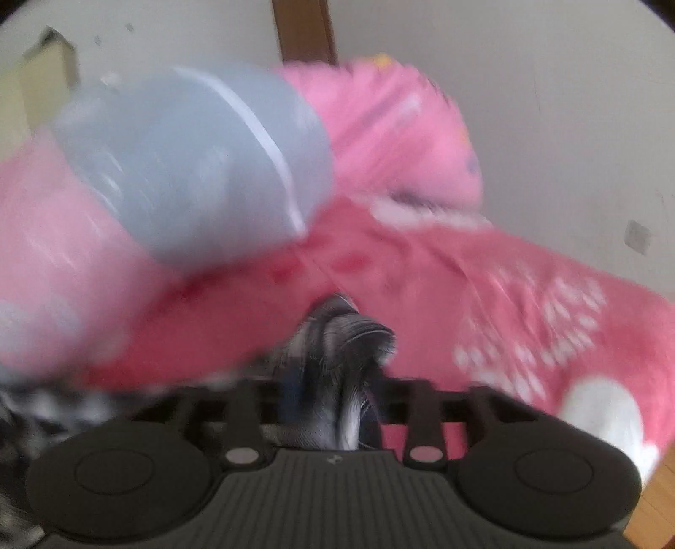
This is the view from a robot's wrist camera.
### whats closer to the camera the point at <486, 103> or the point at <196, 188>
Of the point at <486, 103> and the point at <196, 188>, the one in front from the camera's view is the point at <196, 188>.

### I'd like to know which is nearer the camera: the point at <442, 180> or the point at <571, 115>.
Of the point at <442, 180> and the point at <571, 115>, the one in front from the camera's view is the point at <442, 180>.

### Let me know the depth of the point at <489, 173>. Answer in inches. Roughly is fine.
The camera depth at the point at <489, 173> is 42 inches.

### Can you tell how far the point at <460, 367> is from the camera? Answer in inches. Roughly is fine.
The point at <460, 367> has a depth from the camera of 8 inches.

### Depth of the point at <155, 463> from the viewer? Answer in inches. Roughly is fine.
The estimated depth of the point at <155, 463> from the camera is 2 inches.

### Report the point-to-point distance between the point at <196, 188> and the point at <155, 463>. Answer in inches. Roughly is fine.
The real-world distance between the point at <196, 188> and the point at <155, 463> is approximately 10 inches.

